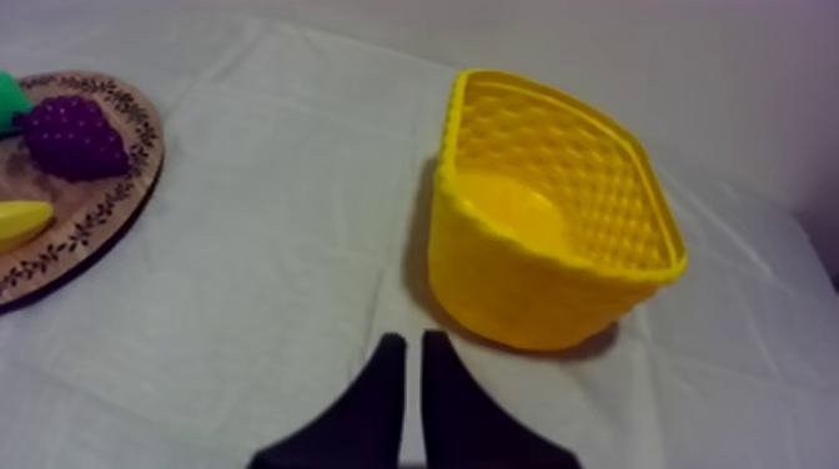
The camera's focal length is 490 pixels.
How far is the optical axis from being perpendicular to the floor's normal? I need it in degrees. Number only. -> 43
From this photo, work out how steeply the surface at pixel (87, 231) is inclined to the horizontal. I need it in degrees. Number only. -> 7
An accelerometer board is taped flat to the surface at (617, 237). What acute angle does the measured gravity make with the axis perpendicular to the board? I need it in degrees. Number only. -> 79
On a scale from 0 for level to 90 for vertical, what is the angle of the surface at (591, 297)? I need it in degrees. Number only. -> 85
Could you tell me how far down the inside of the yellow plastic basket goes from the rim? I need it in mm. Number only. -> 102
